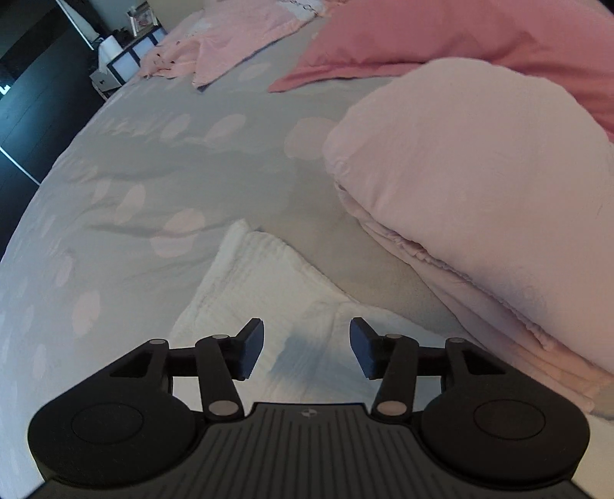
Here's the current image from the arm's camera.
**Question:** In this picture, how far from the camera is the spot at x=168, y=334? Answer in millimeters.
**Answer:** roughly 241 mm

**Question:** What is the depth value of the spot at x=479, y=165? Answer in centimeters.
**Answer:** roughly 14.1 cm

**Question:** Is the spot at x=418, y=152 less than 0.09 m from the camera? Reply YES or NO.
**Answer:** NO

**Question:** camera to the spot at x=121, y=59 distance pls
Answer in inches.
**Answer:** roughly 34.3 in

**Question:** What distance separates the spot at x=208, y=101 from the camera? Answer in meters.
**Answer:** roughly 0.445 m

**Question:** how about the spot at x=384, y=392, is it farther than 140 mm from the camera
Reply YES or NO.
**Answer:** NO

